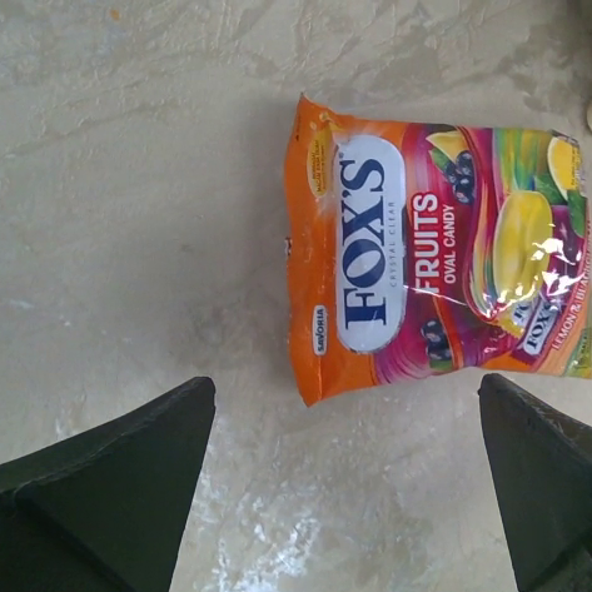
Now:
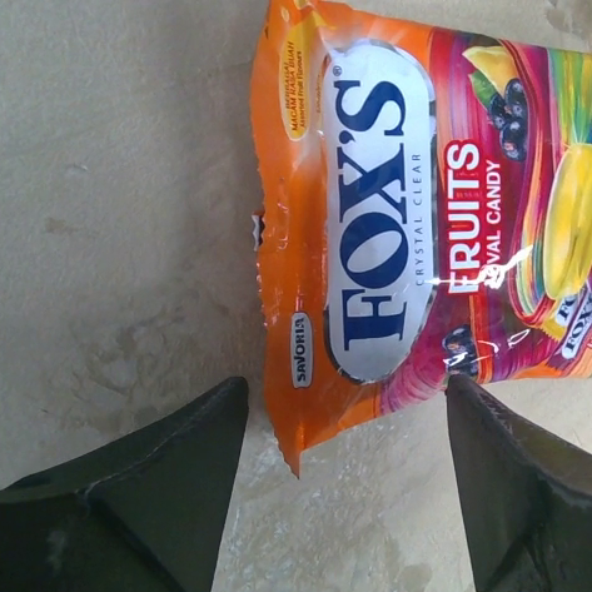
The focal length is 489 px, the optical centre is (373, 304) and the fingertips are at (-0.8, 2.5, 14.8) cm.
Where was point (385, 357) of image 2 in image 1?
[374, 336]
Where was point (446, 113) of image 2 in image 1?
[412, 175]
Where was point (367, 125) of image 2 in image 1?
[359, 186]
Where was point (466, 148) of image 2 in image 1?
[427, 197]
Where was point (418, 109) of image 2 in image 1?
[393, 174]
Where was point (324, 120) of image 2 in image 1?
[334, 184]
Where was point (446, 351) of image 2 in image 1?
[425, 338]
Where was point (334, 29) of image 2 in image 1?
[343, 131]
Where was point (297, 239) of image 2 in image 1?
[318, 257]
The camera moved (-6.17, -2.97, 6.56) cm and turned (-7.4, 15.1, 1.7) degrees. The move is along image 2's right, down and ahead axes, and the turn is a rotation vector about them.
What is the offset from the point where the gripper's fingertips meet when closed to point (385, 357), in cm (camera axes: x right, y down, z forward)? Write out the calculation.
Match in image 1: (374, 336)
Lens distortion: small
Corrected for the turn = (374, 336) rotated by (7.4, -15.1, -1.7) degrees = (242, 274)
Parallax in x = 242 - 385 = -143 px
Pixels from centre = 242 - 373 = -131 px
Depth = (focal length * move right - pixels from centre * move ahead) / parallax = (489 * (-6.17) - (-131) * 6.56) / (-143) = (-3017.13 - (-859.36)) / (-143) = -2157.77 / (-143) = 15.1 cm
Right of the camera = (x - centre x) * depth / focal length = (385 - 373) * 15.1 / 489 = 0.4 cm
Down from the camera = (y - centre y) * depth / focal length = (357 - 304) * 15.1 / 489 = 1.6 cm
From the fingertips = (right, down, depth) - fingertips = (0.4, 1.6, 15.1) - (-0.8, 2.5, 14.8) = (1.2, -0.9, 0.3) cm
Between the fingers? maybe
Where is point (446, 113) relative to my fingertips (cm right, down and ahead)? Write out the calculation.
Match in image 1: (412, 175)
Lens distortion: small
Corrected for the turn = (412, 175) rotated by (7.4, -15.1, -1.7) degrees = (276, 103)
Parallax in x = 276 - 446 = -170 px
Pixels from centre = 276 - 373 = -97 px
Depth = (focal length * move right - pixels from centre * move ahead) / parallax = (489 * (-6.17) - (-97) * 6.56) / (-170) = (-3017.13 - (-636.32)) / (-170) = -2380.81 / (-170) = 14.0 cm
Right of the camera = (x - centre x) * depth / focal length = (446 - 373) * 14.0 / 489 = 2.1 cm
Down from the camera = (y - centre y) * depth / focal length = (113 - 304) * 14.0 / 489 = -5.5 cm
From the fingertips = (right, down, depth) - fingertips = (2.1, -5.5, 14.0) - (-0.8, 2.5, 14.8) = (2.9, -8.0, -0.8) cm
Between the fingers? no
